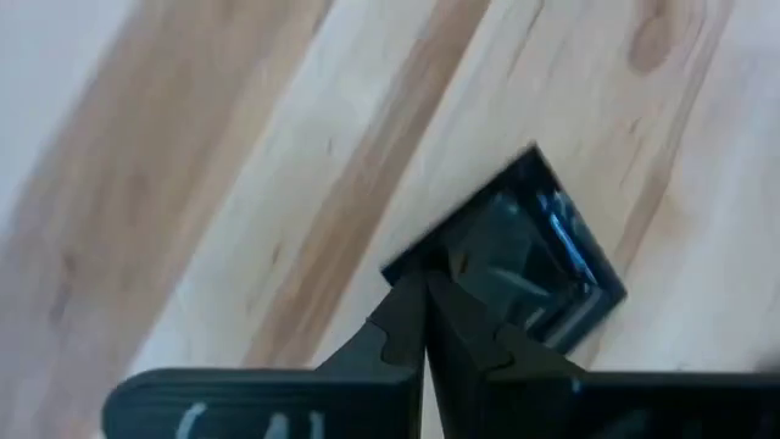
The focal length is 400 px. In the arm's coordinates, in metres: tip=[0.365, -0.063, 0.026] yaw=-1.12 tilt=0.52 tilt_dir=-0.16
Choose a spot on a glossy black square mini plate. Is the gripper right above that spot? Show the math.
Glossy black square mini plate: at (513, 245)
Where the gripper would land: (414, 287)
Gap right in the image ≈ 0.028 m
Gap up in the image ≈ 0.013 m
Image right, in the arm's axes = (cos(yaw), sin(yaw)) = (cos(-1.12), sin(-1.12)) = (0.436, -0.900)
Image up, in the arm's axes = (-sin(yaw), cos(yaw)) = (0.900, 0.436)
Move = gap right × image right + gap up × image up = 0.028 × (0.436, -0.900) + 0.013 × (0.900, 0.436) = (0.024, -0.020) m
New position = tip + move = (0.365, -0.063) + (0.024, -0.020) = (0.389, -0.083) m
Length of the move = √(0.024² + (-0.020)²) = 0.031 m
Lined up (within 0.02 m)? 0.031 ≥ 0.02, so no
